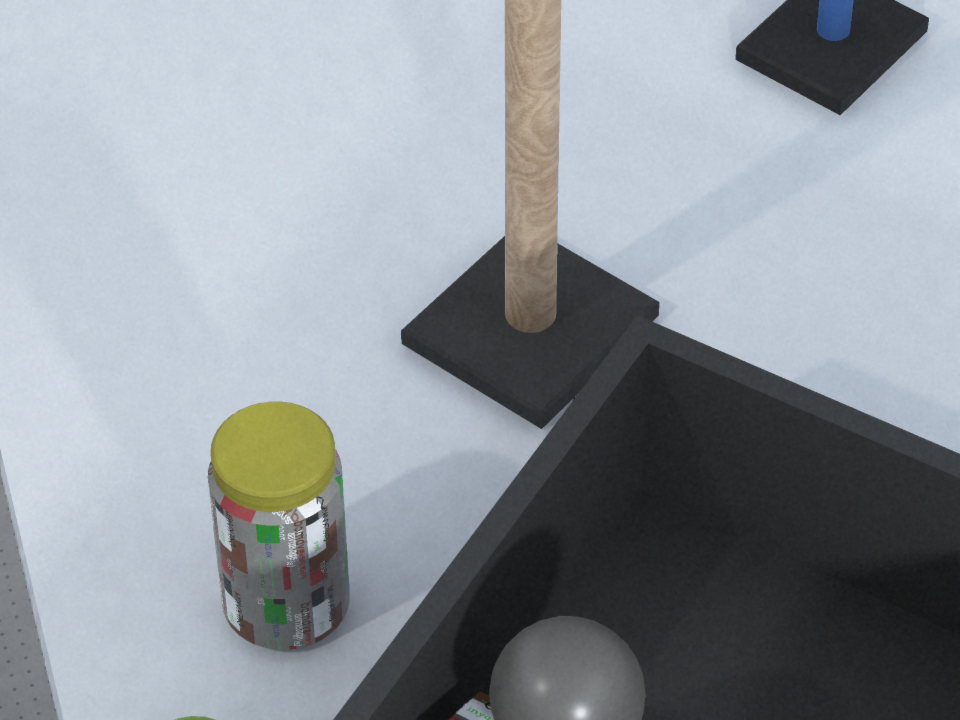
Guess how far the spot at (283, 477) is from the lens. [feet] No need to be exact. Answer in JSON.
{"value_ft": 5}
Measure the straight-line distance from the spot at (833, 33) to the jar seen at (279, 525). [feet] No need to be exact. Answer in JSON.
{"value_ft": 2}
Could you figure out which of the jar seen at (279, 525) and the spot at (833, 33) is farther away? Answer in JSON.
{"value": "spot at (833, 33)"}
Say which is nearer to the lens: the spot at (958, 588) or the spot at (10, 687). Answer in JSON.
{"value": "spot at (958, 588)"}
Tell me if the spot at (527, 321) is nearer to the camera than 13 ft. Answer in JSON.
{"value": true}
